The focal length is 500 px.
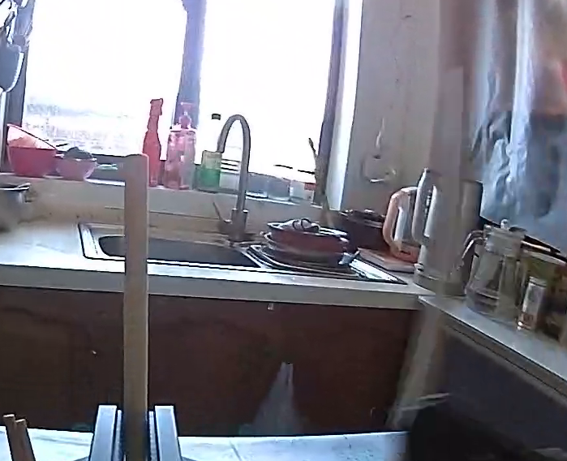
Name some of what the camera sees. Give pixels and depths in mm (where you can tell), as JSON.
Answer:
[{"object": "big window", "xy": [198, 10]}, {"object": "sink", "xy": [173, 250]}, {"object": "tap", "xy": [241, 216], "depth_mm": 1556}]

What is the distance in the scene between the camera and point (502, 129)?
5.512 ft

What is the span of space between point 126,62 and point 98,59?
4.01 inches

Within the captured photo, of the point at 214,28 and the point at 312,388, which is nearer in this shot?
the point at 312,388

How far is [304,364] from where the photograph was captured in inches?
48.12

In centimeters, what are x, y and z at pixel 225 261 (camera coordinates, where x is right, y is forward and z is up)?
(-15.7, 135.9, -8.5)

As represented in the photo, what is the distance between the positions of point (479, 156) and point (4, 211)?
5.244 ft

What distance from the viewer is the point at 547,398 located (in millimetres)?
965

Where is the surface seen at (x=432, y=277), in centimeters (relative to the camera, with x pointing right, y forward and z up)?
(46.0, 147.5, -12.8)

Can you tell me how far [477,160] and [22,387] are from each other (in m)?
1.649

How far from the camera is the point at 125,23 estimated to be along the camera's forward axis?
5.361 feet

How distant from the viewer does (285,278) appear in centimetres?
124.8

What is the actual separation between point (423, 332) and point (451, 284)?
0.697 ft

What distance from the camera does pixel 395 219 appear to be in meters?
1.700

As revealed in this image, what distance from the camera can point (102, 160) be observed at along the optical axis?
162.8cm

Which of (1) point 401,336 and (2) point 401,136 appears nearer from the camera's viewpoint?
(1) point 401,336

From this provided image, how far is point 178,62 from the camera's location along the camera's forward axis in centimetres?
173.4

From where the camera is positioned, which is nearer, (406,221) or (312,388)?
(312,388)
